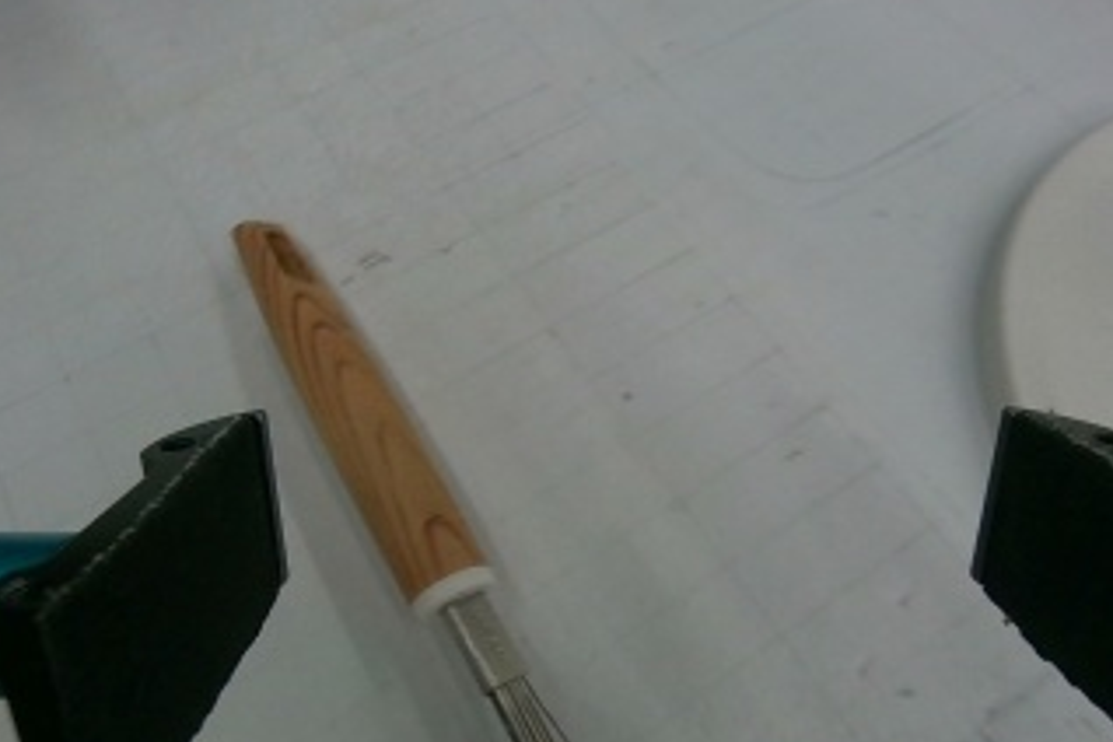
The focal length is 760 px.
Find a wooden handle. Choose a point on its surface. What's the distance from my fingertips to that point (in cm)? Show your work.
Where the fingertips would meet: pixel (605, 453), depth ~ 11.2 cm
Wooden handle: pixel (393, 481), depth ~ 16.7 cm
Forward = object depth - fingertip depth = 16.7 - 11.2 = 5.5 cm
Right of the fingertips ~ -4.2 cm
Down from the fingertips ~ 0.9 cm
Total distance = sqrt(forward**2 + right**2 + down**2) = sqrt(5.5**2 + (-4.2)**2 + 0.9**2) = 7.0 cm
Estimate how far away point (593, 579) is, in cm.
17.8
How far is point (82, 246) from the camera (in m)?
0.222
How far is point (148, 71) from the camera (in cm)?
25.2
